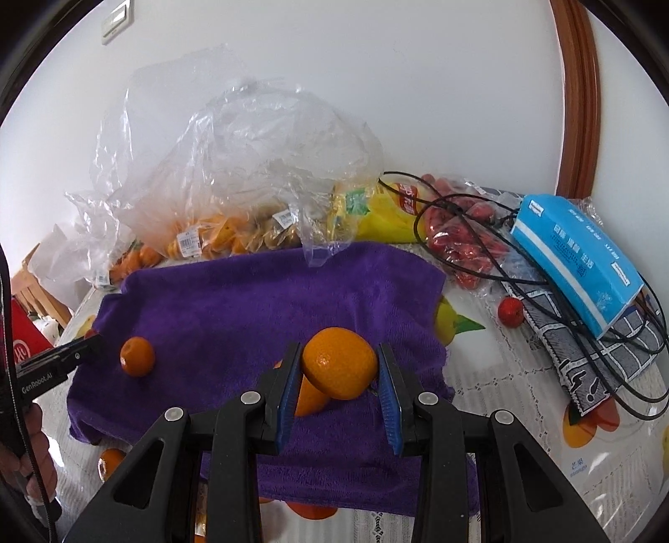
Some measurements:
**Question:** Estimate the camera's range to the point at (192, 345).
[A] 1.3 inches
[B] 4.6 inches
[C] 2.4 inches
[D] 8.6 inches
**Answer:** D

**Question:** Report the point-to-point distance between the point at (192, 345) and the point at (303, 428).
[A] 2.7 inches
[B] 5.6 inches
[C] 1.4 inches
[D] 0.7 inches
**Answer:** B

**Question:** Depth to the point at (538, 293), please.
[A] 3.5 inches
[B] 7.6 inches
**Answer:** B

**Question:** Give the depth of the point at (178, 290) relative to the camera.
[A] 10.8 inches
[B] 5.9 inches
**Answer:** A

